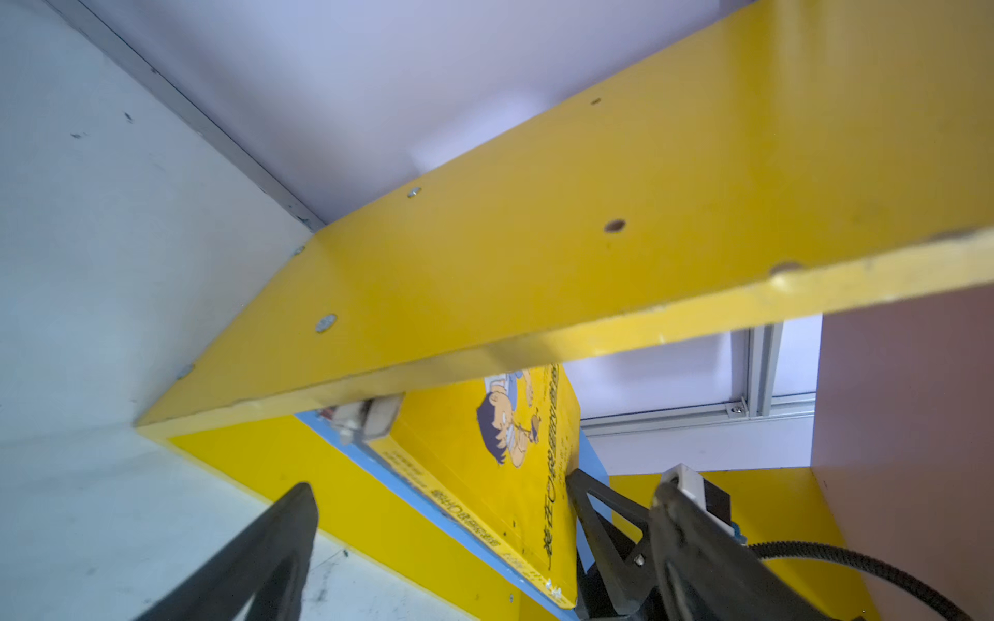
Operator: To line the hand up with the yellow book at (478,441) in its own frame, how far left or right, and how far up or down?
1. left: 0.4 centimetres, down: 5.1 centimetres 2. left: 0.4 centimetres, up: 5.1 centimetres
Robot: 1
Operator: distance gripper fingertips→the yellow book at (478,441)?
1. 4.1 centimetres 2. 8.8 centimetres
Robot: 2
